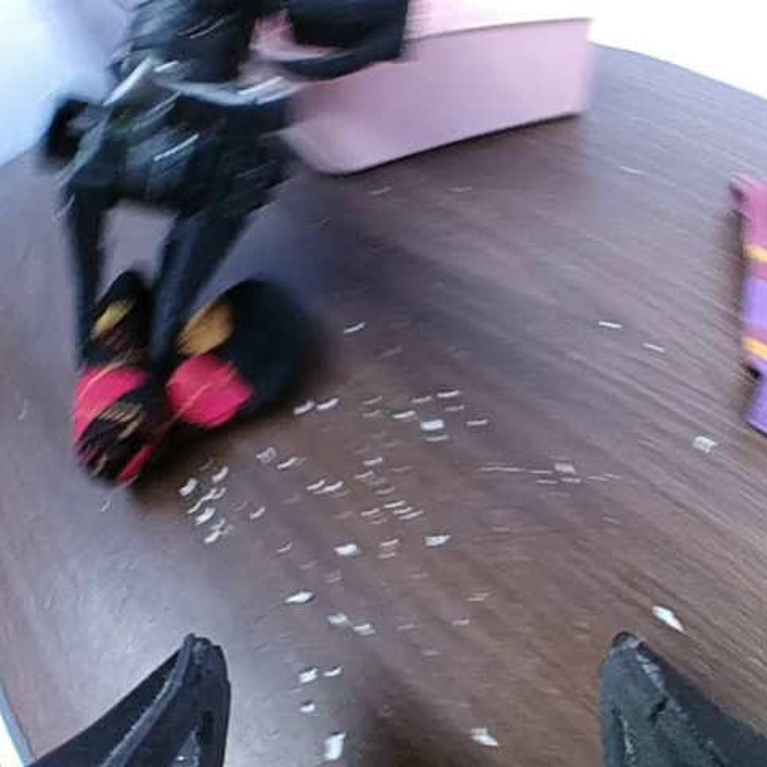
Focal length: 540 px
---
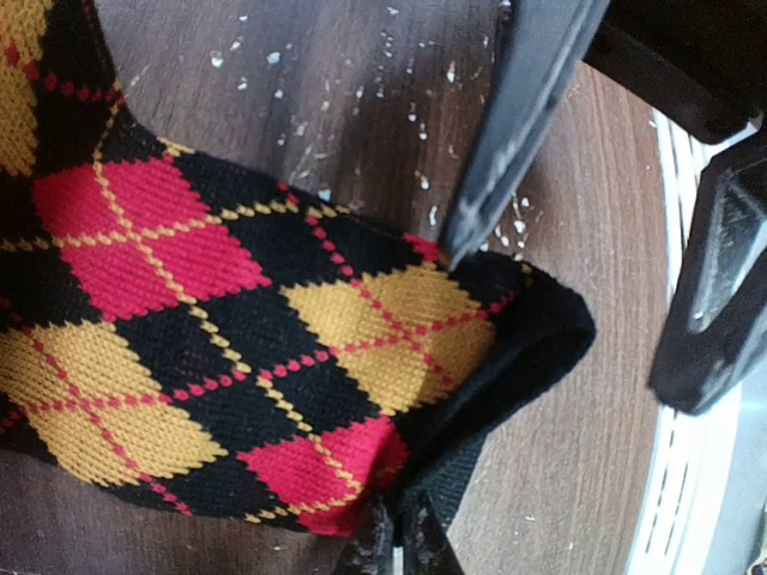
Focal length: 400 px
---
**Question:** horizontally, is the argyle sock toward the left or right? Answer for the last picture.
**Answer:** left

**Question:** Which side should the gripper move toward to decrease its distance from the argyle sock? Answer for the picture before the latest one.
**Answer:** left

